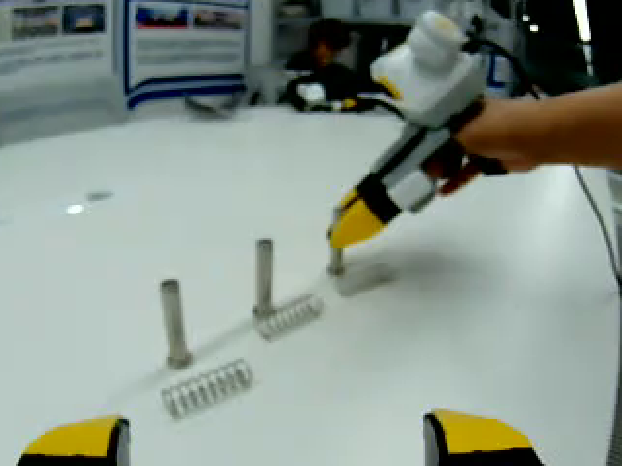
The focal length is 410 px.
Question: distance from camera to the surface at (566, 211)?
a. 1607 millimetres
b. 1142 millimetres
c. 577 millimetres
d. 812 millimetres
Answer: c

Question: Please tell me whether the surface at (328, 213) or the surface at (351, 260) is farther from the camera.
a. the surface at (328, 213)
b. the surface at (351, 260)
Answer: a

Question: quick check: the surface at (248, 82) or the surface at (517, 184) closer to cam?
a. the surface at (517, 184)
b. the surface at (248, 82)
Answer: a

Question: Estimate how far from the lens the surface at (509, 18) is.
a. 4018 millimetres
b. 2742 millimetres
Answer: b

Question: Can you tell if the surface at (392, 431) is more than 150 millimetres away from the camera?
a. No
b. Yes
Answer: b

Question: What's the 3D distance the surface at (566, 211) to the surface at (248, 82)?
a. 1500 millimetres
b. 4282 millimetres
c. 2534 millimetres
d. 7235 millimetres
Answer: c

